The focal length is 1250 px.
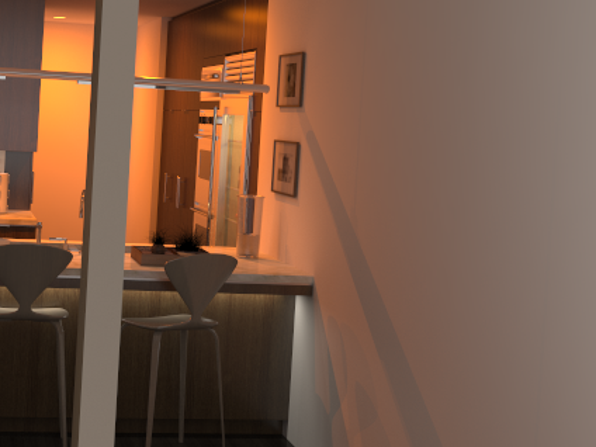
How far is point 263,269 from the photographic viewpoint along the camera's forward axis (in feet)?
21.4

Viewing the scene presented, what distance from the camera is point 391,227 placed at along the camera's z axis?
530 centimetres

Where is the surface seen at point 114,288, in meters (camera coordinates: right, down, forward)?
(-0.33, 0.12, 2.20)

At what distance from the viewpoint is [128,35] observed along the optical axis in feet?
7.10

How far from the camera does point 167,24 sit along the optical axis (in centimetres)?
1123

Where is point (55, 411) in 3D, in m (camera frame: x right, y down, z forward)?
(-1.25, 0.96, 6.38)

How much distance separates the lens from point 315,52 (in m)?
6.48

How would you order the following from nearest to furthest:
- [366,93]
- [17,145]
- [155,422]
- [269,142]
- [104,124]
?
[104,124], [366,93], [155,422], [269,142], [17,145]

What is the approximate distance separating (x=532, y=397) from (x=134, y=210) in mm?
8693

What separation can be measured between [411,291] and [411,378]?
1.13 ft

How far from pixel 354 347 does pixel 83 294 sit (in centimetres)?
354

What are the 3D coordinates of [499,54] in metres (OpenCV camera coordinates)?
(0.69, -0.58, 4.33)

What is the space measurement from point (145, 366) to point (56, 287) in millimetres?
737

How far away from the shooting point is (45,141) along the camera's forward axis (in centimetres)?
1262

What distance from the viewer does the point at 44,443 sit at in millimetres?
6255

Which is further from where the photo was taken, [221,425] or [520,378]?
[221,425]

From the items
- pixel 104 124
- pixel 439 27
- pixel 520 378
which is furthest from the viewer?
pixel 439 27

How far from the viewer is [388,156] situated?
536 centimetres

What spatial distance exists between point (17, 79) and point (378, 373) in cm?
444

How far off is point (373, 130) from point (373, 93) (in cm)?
17

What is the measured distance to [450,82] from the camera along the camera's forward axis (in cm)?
474

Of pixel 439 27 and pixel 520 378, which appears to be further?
pixel 439 27

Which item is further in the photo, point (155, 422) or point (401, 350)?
point (155, 422)
